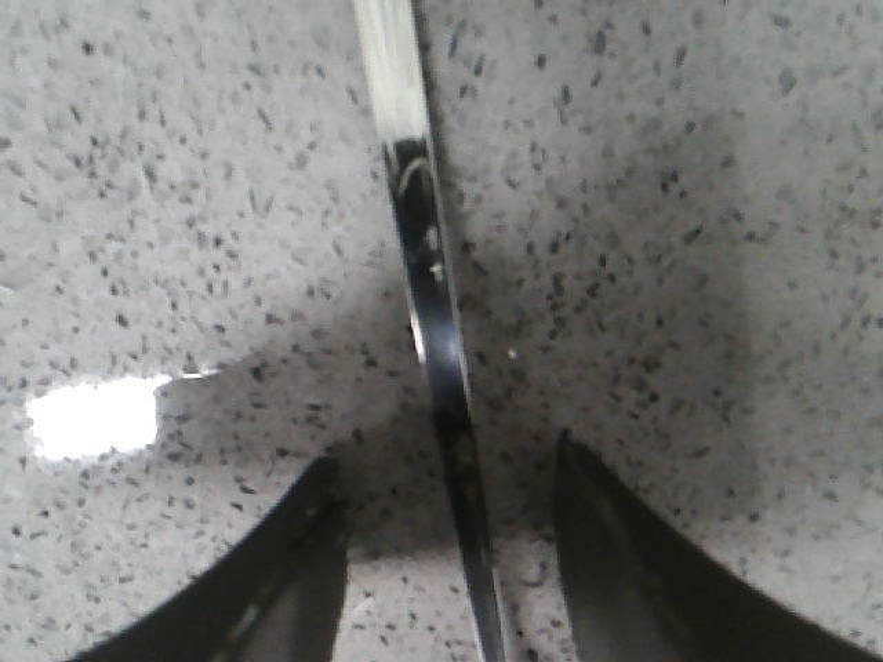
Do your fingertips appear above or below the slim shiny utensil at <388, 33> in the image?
below
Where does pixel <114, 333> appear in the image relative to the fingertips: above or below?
above
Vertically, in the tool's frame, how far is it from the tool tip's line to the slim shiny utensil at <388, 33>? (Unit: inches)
up: 2.9 inches
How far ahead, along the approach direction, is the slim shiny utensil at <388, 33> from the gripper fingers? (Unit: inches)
roughly 0.7 inches
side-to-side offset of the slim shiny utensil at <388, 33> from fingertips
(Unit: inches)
left: 0.4 inches
